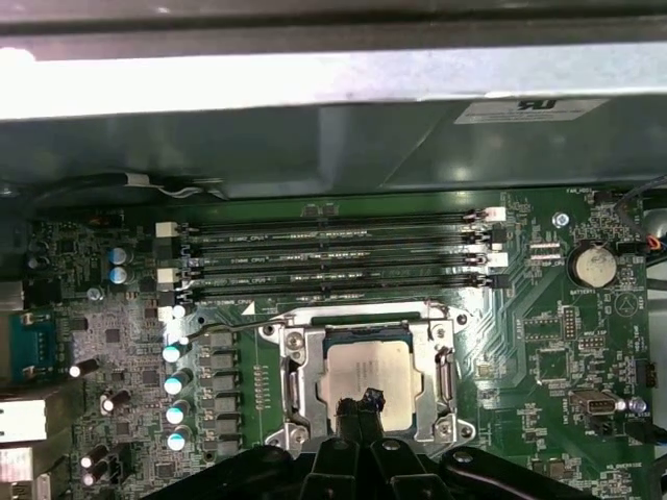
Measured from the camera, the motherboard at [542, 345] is 20.7cm away.
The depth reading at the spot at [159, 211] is 20.0cm.
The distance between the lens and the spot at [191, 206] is 20.0cm.
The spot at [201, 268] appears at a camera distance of 19.7cm.
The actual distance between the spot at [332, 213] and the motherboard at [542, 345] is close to 12.5cm.
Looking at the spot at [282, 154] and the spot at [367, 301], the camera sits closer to the spot at [282, 154].
